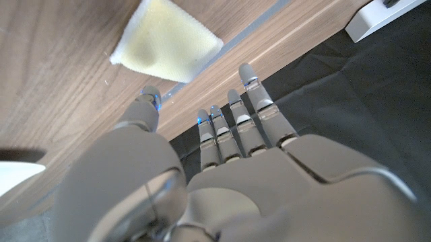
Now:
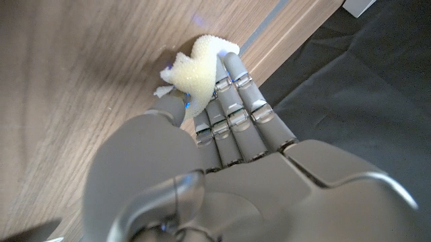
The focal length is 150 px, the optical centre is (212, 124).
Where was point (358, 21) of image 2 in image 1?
[355, 46]
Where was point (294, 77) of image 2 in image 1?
[288, 84]
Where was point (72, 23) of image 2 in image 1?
out of view
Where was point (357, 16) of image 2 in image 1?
[355, 41]
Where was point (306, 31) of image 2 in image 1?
[305, 42]
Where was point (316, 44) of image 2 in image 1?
[314, 59]
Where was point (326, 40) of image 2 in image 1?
[323, 57]
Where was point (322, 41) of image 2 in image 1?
[320, 57]
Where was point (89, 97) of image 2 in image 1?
[89, 35]
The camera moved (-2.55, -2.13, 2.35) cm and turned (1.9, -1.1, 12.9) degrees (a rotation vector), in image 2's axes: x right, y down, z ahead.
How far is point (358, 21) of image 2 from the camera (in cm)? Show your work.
Match in image 1: (355, 46)
Lens distortion: small, but non-square pixels can throw off triangulation
Depth by eye ≈ 34.8 cm
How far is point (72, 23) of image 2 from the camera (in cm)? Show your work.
Match in image 1: out of view, so can't triangulate
Depth by eye ≈ 6.8 cm
